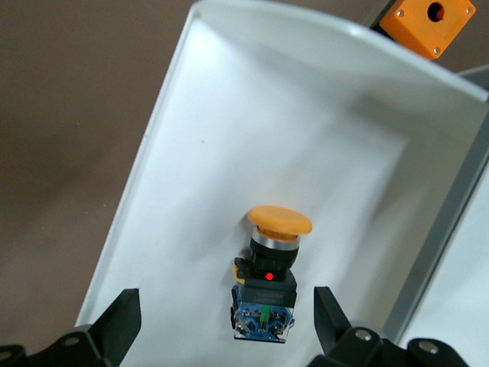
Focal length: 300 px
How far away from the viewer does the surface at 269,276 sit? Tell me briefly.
About 18.0 cm.
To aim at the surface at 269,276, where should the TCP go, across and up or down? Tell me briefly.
Needs 2.5 cm to the right and 0.2 cm up to point at the surface at 269,276.
